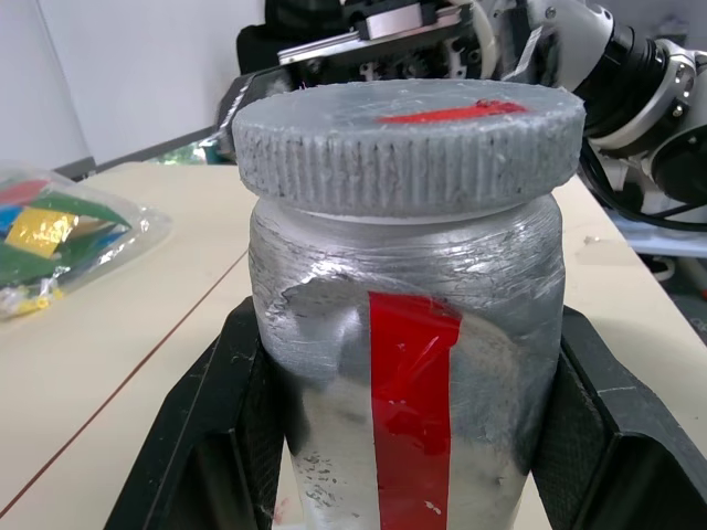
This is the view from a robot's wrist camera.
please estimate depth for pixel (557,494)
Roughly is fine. 0.07 m.
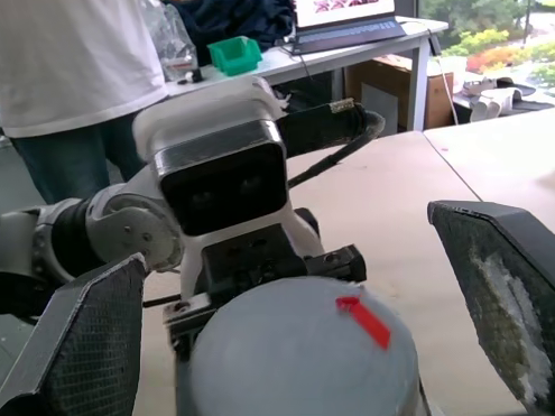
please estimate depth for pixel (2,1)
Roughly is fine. 0.86 m.
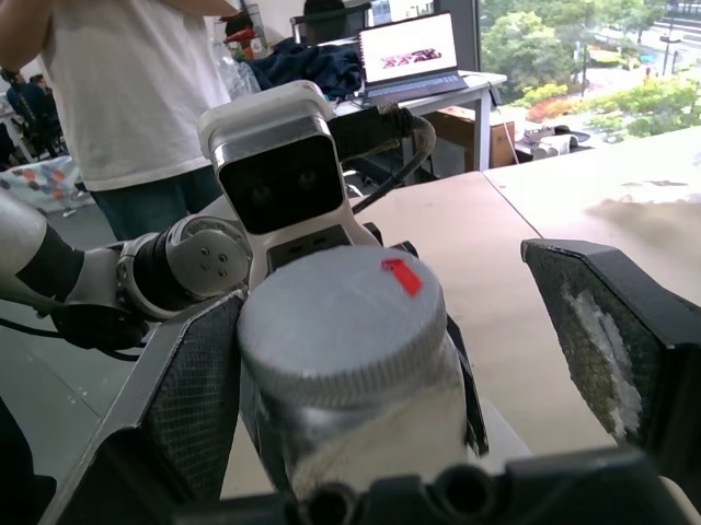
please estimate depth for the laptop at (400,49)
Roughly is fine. 1.46 m.
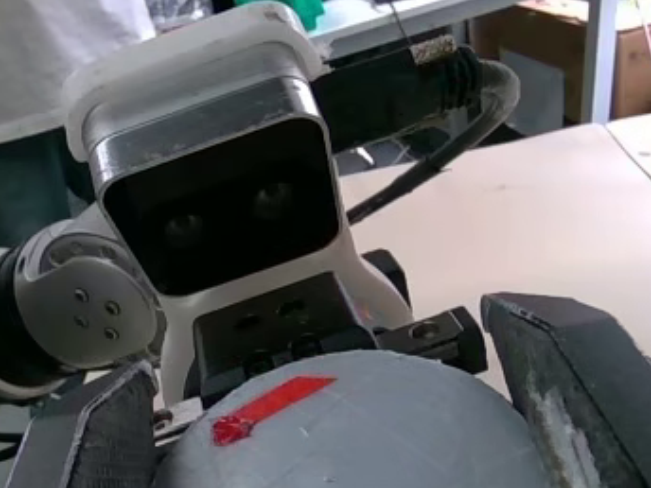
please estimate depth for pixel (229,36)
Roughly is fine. 0.15 m.
